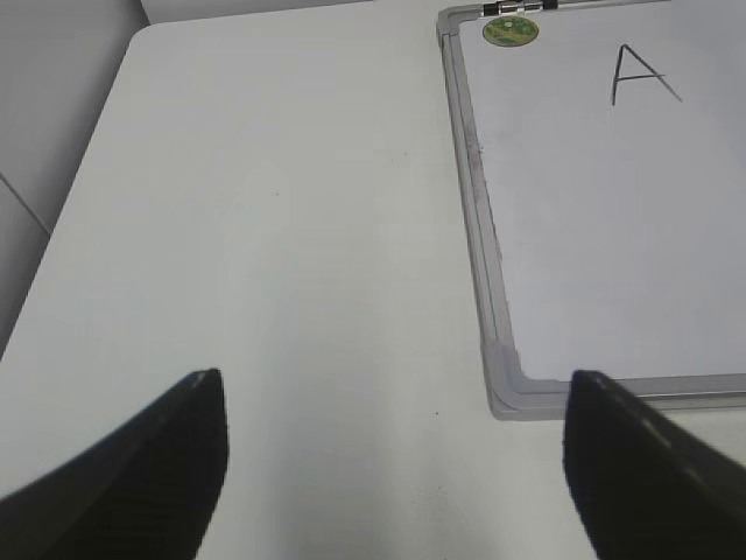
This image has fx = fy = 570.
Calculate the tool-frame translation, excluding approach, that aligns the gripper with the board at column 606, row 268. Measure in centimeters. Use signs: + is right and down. [15.8, 7.3]
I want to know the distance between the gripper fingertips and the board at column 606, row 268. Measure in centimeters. 32.5
